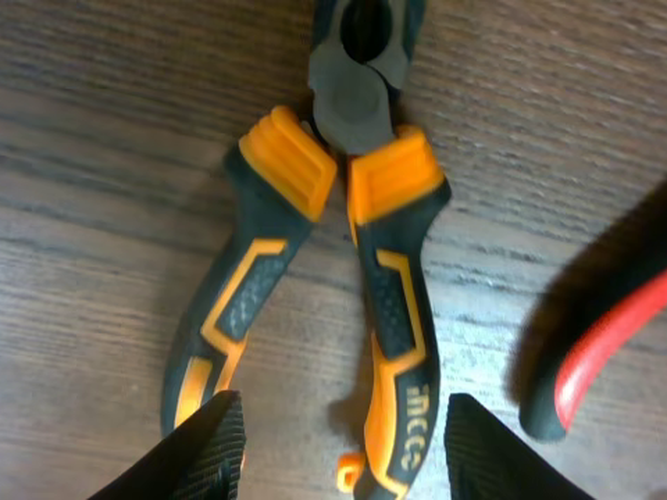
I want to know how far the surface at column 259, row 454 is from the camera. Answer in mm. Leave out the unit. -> 139
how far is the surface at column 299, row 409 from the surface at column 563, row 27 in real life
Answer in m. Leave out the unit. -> 0.117
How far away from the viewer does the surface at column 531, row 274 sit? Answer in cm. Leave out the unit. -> 11.5
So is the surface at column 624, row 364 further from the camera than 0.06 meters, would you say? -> yes
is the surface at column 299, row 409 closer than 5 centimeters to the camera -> no
